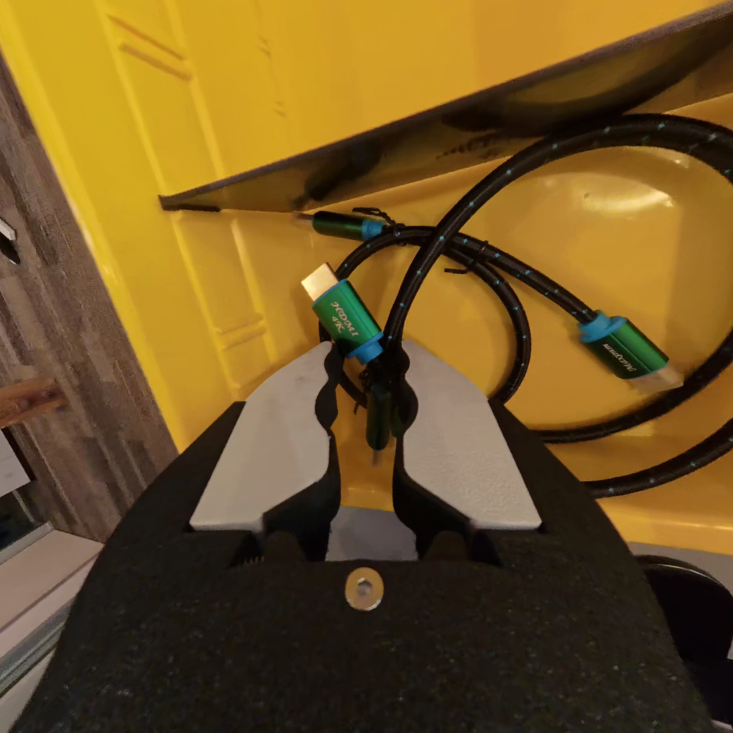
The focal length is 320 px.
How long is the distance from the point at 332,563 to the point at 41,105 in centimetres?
12.7

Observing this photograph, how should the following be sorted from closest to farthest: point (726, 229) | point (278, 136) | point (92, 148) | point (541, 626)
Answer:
point (541, 626) < point (92, 148) < point (726, 229) < point (278, 136)

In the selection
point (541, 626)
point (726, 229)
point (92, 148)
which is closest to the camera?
point (541, 626)

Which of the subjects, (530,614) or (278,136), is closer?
(530,614)

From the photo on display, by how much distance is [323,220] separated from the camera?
0.145 metres

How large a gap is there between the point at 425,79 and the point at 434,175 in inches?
1.49

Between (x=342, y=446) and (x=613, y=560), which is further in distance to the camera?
(x=342, y=446)

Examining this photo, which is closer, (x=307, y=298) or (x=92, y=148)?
(x=92, y=148)

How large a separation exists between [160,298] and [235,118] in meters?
0.085

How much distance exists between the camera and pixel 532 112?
0.273 ft

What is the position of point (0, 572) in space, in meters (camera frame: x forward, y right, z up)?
(2.386, -2.728, -1.543)

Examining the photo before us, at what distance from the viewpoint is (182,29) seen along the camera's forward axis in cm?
11.3

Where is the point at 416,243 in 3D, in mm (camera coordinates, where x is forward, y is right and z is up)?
(142, 22, 54)

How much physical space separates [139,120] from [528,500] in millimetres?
150

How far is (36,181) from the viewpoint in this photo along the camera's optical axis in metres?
1.427

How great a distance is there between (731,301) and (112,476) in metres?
2.821

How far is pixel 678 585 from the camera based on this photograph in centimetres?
16.5

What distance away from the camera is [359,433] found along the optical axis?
19.3 cm

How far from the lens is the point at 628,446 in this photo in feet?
0.492

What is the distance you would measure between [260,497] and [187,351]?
67 mm

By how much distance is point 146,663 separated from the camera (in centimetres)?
4.2

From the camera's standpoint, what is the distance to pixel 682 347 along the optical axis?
0.437 feet

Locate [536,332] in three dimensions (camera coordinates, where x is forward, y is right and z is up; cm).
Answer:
(15.1, 7.9, 1.6)
